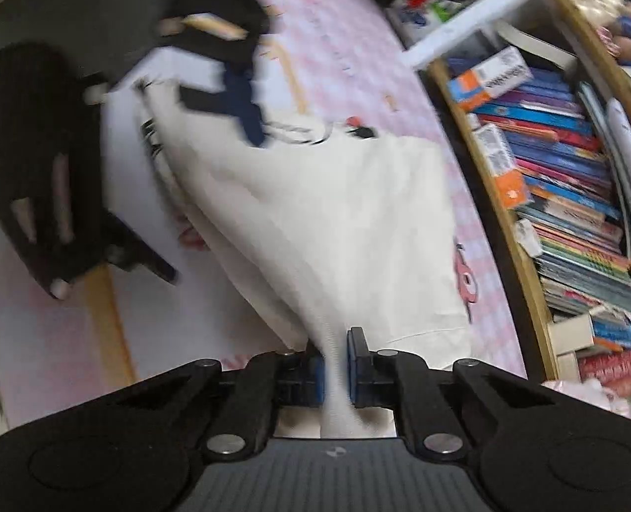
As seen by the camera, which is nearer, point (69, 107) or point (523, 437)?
point (523, 437)

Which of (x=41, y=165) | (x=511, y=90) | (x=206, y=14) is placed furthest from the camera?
(x=511, y=90)

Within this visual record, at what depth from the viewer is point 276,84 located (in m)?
0.310

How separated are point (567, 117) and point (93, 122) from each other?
2.168 feet

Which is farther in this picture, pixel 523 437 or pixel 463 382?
pixel 463 382

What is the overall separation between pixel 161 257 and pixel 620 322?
64.0cm

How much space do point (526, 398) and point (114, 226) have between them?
6.52 inches

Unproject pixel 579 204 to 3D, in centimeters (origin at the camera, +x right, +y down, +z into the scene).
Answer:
(43.1, -8.3, 49.2)

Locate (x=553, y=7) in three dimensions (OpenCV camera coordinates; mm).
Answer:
(432, -458, 457)

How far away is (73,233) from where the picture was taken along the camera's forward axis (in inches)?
4.77

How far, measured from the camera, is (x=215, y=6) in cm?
13.4

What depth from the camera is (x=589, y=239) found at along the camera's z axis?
488mm

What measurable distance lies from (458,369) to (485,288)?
430 mm

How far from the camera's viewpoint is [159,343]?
172mm

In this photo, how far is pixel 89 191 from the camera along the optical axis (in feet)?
0.391

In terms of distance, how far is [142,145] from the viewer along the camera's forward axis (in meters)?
0.201

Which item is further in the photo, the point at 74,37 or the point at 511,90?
the point at 511,90

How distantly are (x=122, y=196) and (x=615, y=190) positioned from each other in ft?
2.113

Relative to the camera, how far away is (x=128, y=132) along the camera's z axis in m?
0.197

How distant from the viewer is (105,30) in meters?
0.098

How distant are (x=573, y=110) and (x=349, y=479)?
2.202 feet

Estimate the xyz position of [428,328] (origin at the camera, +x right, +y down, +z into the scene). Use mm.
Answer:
(95, 62, 301)

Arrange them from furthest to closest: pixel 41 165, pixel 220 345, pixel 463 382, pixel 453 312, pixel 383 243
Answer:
1. pixel 453 312
2. pixel 383 243
3. pixel 220 345
4. pixel 41 165
5. pixel 463 382
